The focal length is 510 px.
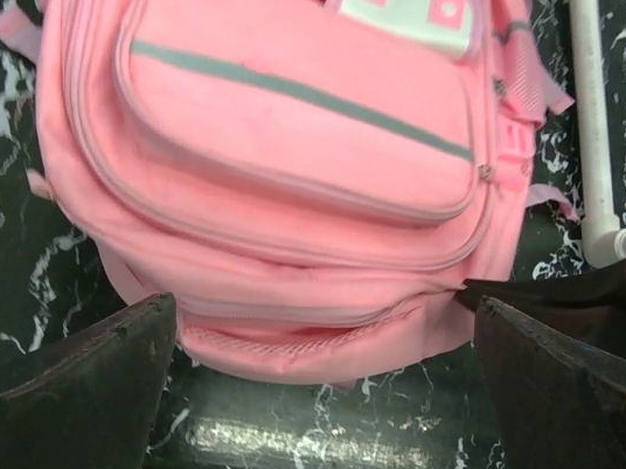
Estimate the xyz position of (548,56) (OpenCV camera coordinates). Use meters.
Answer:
(0.243, -0.183, 0.513)

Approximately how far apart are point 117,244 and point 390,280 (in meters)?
0.139

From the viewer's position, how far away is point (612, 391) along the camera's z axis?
76mm

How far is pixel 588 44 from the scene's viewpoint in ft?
1.633

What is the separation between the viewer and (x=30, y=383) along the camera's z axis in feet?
0.273

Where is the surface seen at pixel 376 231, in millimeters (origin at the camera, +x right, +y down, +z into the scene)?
(35, -1, 278)

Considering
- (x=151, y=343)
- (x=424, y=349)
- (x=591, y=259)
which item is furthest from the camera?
(x=591, y=259)

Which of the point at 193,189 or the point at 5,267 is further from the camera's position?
the point at 5,267

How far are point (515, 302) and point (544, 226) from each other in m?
0.254

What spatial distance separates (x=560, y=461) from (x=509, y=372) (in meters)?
0.028

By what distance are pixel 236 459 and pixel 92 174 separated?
251 millimetres

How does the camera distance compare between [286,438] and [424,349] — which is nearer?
[424,349]

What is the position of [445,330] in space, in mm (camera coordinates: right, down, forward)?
(80, 58, 300)

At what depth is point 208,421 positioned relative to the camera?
38.2 centimetres

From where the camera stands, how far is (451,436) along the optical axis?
0.425 metres

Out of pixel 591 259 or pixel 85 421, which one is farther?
pixel 591 259

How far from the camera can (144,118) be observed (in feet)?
0.753

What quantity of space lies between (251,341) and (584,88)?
428mm

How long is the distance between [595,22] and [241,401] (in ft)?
1.631

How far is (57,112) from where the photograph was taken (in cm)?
23.6

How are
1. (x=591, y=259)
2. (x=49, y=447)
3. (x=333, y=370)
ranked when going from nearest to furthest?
(x=49, y=447) < (x=333, y=370) < (x=591, y=259)

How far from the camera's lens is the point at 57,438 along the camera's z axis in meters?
0.087

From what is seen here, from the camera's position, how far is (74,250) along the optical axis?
0.379 m
